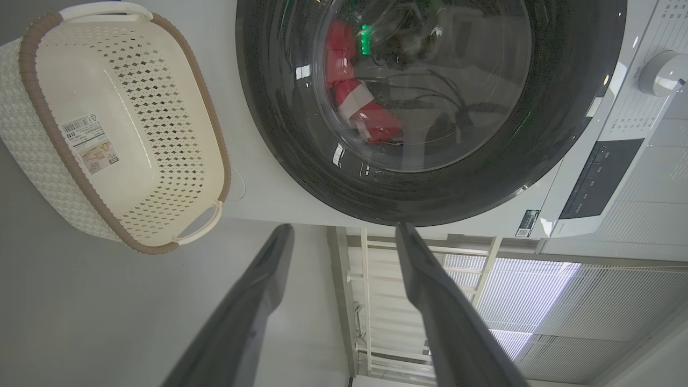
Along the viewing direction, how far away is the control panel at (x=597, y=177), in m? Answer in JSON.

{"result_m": 0.436}

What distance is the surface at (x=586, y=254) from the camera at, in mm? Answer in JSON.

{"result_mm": 1445}

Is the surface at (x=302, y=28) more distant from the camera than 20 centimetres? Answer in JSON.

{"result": true}

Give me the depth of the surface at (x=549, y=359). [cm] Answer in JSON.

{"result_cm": 207.7}

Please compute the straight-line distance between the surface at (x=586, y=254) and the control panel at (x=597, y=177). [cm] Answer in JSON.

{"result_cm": 141.7}

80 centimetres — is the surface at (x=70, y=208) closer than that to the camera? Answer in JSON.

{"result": true}

